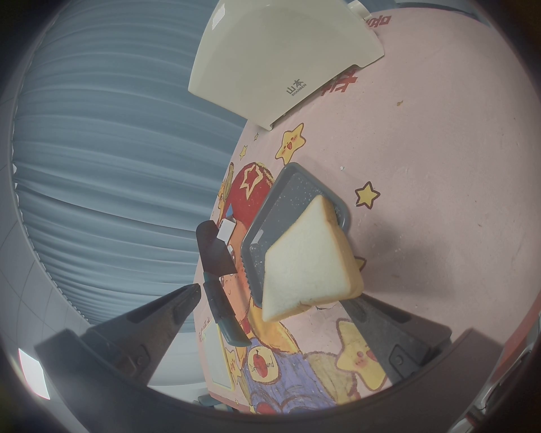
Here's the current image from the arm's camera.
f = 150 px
- How far into the scene is the spot at pixel (227,347), counting from the camera? Measure in centimetres. A rough figure will do. Reply in plain English.
- I'd say 25 centimeters.
- Is it the spot at pixel (339,201) or the spot at pixel (167,236) that's farther from the camera? Reply in plain English.
- The spot at pixel (167,236) is deeper.
- What's the camera depth reading for the spot at pixel (329,287)? Measure in centimetres. A rough figure will do. Reply in plain English.
- Its depth is about 7 centimeters.
- Along the viewing direction, how far away is the spot at pixel (287,304)? Measure in centimetres. A rough figure will do. Reply in plain English.
- About 10 centimeters from the camera.
- Estimate the distance that separates the spot at pixel (167,236) and the spot at pixel (329,287). Measure in centimetres. A rough figure will do. Reply in plain English.
- Somewhere around 127 centimeters.
